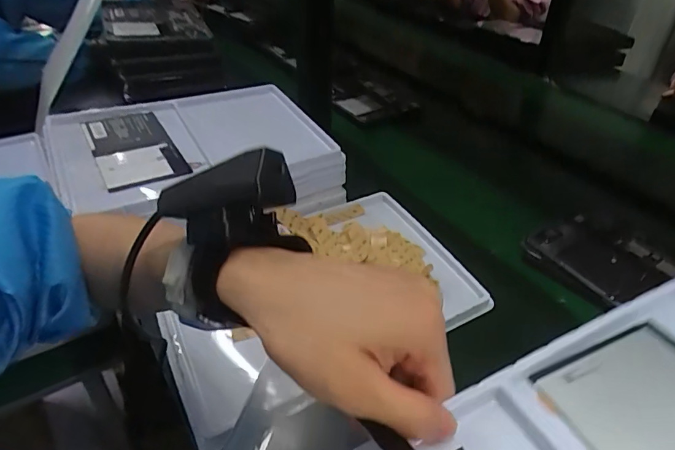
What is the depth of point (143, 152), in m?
0.587
